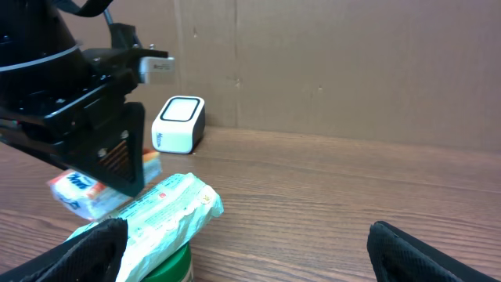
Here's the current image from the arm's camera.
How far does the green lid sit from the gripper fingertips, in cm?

Approx. 12.2 centimeters.

